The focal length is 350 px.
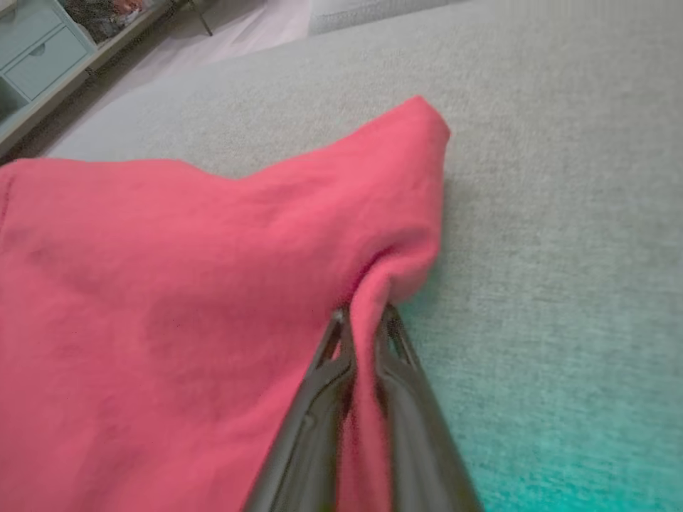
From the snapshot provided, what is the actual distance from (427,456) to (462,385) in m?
0.043

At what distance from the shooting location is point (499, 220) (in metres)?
0.120

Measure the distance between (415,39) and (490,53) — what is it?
6.5cm

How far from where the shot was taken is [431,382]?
9.9cm

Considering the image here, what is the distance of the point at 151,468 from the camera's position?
95mm

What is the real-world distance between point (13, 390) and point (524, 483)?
155 millimetres

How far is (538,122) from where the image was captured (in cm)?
14.1

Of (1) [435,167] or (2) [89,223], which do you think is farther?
(2) [89,223]

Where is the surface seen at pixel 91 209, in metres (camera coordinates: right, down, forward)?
(-0.093, -0.017, 0.135)

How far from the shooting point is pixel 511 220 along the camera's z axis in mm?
119

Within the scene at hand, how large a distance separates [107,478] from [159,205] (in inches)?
3.27

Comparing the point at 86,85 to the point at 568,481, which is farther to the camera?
the point at 86,85

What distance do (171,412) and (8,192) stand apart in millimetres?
133

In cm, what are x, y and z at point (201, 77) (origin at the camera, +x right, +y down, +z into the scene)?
(-13.6, -17.5, 34.8)

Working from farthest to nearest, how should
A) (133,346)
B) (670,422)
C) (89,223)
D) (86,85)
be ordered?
(86,85)
(89,223)
(133,346)
(670,422)

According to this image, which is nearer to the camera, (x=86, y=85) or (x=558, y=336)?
(x=558, y=336)

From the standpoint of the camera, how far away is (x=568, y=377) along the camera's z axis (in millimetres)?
87

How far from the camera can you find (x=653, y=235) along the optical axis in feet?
0.322

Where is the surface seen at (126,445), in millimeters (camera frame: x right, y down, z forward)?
(-59, 52, 99)

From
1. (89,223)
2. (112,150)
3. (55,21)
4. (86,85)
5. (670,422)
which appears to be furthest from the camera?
(86,85)

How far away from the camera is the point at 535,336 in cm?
9.5

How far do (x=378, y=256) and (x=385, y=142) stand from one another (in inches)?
1.52

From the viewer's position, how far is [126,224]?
4.86 inches
